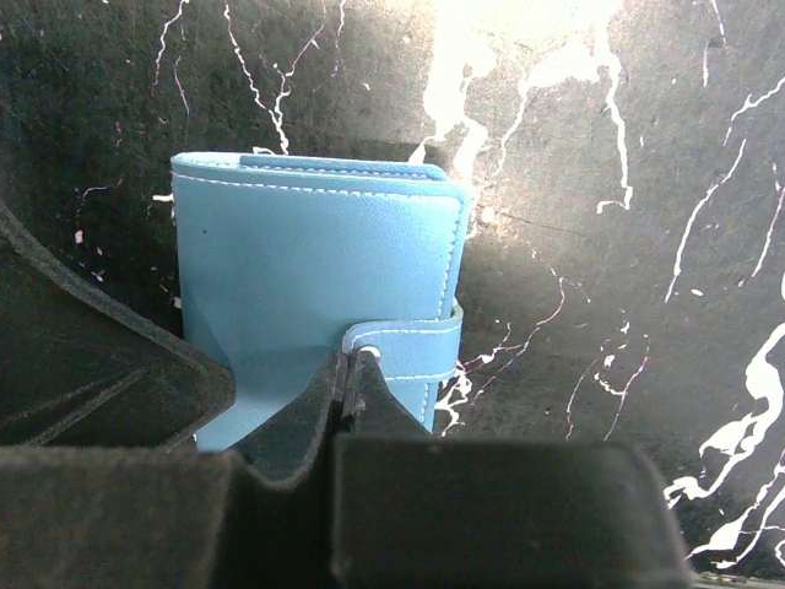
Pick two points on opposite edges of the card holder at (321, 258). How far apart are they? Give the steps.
True span ≈ 7.6 cm
Opposite edges: (182, 302), (457, 282)
Span in the image = √((457 − 182)² + (302 − 282)²) = 276 px
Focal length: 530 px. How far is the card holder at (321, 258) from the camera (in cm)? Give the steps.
Depth = focal length × true span / span in the image = 530 × 7.6 / 276 = 14.6 cm
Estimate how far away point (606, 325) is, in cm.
18.1
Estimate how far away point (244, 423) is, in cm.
16.5
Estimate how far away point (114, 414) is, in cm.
12.3
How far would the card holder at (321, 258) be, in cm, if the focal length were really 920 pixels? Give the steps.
Depth = focal length × true span / span in the image = 920 × 7.6 / 276 = 25.3 cm
